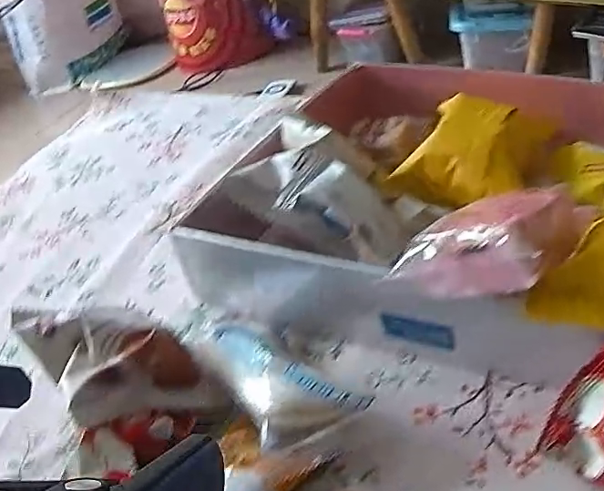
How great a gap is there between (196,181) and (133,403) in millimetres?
224

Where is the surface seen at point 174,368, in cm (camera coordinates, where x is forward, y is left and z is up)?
(27.3, 5.3, -4.9)

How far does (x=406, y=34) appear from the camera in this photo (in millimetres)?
1236

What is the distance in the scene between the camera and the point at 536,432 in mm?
236

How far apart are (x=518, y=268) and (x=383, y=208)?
0.368 feet

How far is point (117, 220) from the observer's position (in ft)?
1.46

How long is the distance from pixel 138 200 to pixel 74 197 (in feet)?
0.22

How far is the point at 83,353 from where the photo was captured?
275 mm

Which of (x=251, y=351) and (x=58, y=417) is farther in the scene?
(x=58, y=417)

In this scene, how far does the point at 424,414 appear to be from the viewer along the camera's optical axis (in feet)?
0.84

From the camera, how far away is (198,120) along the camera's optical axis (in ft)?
1.77

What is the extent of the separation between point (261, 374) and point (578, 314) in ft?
0.39

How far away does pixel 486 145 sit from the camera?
1.046ft

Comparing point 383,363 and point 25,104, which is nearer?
point 383,363

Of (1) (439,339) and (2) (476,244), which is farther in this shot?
(1) (439,339)

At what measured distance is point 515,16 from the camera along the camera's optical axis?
3.763 feet

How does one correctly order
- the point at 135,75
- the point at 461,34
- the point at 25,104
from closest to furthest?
the point at 461,34, the point at 135,75, the point at 25,104

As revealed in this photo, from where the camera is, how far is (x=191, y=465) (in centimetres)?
11.4

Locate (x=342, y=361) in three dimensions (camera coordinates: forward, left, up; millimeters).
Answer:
(290, -17, -50)

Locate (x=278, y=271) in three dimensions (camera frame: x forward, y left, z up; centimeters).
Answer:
(29.1, 1.0, -1.1)

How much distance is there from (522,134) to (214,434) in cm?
21.9

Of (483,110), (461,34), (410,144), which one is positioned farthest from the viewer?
(461,34)

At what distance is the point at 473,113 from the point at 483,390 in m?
0.15
